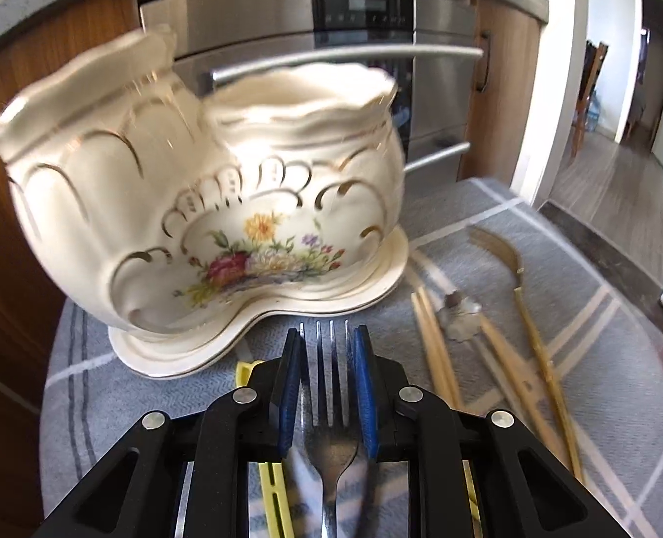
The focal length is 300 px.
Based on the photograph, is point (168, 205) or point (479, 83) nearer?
point (168, 205)

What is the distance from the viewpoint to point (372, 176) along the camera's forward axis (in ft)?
0.345

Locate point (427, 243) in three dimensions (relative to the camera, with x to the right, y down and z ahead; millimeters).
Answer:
(68, -18, 208)

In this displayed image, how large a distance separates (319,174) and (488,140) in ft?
2.602

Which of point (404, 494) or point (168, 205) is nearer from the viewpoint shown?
point (168, 205)

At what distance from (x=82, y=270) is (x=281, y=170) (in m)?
0.076

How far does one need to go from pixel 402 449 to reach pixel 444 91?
0.604 metres

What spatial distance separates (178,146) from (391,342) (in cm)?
13.6

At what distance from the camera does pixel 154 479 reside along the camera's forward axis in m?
0.047

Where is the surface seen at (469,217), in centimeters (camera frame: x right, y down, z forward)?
(11.2, -4.2, 22.6)

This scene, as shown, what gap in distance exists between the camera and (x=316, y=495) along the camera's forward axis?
0.106 m

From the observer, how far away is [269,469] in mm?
110

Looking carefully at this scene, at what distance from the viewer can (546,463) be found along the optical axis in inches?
1.85

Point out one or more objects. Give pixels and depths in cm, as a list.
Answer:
- ceramic utensil holder (211, 195): 9.3 cm
- steel fork (331, 411): 13.1 cm
- grey checked cloth (575, 332): 14.6 cm

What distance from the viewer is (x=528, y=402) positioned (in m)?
0.123

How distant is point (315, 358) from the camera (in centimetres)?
15.2

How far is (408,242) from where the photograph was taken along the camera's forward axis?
0.686 ft

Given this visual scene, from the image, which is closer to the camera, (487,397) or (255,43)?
(487,397)
